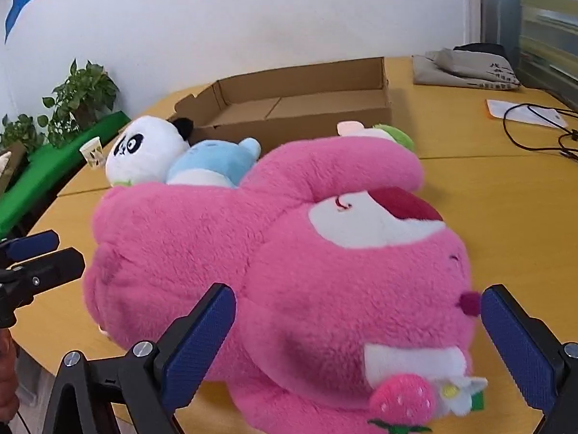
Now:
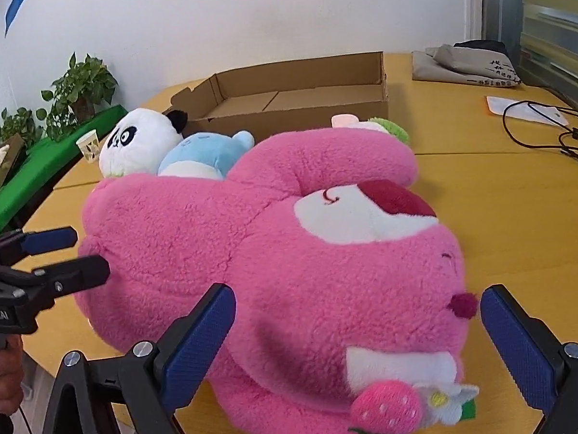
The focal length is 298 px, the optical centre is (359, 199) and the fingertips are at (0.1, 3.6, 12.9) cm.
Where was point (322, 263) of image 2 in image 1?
[338, 267]
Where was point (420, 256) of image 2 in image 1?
[430, 259]
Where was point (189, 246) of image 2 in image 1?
[207, 253]
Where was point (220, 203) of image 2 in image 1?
[236, 211]
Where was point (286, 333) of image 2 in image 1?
[307, 334]
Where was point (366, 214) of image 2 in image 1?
[378, 220]
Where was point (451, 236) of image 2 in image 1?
[458, 239]
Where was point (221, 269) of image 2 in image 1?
[240, 274]
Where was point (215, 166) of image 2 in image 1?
[224, 174]
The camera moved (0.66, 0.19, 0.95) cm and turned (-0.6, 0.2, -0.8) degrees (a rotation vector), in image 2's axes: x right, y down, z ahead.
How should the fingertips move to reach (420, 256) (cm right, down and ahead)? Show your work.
In image 1: (430, 259)
Lens distortion: small
Corrected for the turn = (430, 259) rotated by (0.6, -0.2, 0.8) degrees = (428, 257)
Disparity in x = 428 − 420 = 8 px, too small to triangulate
Depth by eye ≈ 13.1 cm
Right of the camera = (x − centre x) × depth ÷ focal length = (420 − 359) × 13.1 ÷ 298 = 2.7 cm
Down from the camera = (y − centre y) × depth ÷ focal length = (256 − 199) × 13.1 ÷ 298 = 2.5 cm
From the fingertips = (right, down, depth) − fingertips = (2.7, 2.5, 13.1) − (0.1, 3.6, 12.9) = (2.6, -1.1, 0.2) cm
Between the fingers? maybe
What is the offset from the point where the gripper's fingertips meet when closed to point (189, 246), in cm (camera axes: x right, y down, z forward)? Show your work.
In image 1: (207, 253)
Lens distortion: too large to triangulate
Depth by eye ≈ 13.8 cm
Right of the camera ≈ -9.1 cm
Down from the camera ≈ 2.5 cm
From the fingertips = (right, down, depth) − fingertips = (-9.1, 2.5, 13.8) − (0.1, 3.6, 12.9) = (-9.2, -1.1, 0.9) cm
Between the fingers? no
